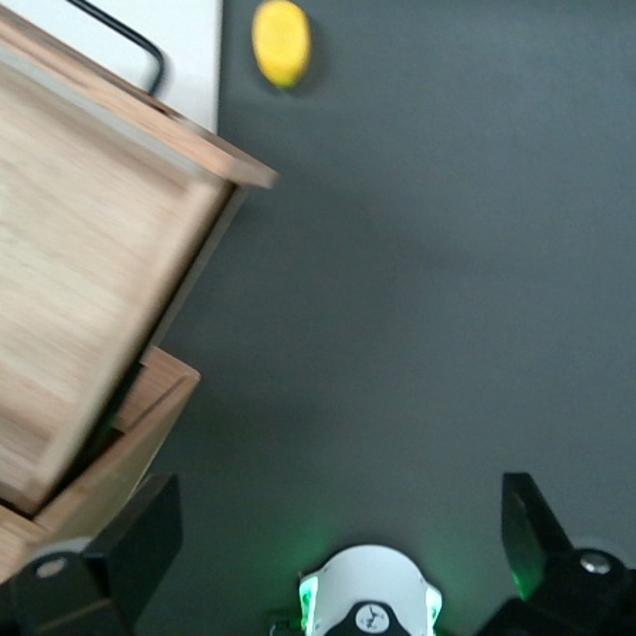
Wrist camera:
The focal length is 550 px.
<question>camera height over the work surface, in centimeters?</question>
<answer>approx. 63.1cm</answer>
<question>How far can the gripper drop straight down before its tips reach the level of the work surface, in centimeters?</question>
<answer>approx. 49.1cm</answer>
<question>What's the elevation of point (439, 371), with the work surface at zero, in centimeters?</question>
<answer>approx. 0.0cm</answer>
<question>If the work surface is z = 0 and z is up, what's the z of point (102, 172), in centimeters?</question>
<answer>approx. 28.3cm</answer>
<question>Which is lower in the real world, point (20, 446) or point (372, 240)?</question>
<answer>point (372, 240)</answer>
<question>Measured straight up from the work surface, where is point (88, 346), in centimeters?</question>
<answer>approx. 29.6cm</answer>
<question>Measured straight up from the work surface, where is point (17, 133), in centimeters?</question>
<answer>approx. 28.1cm</answer>
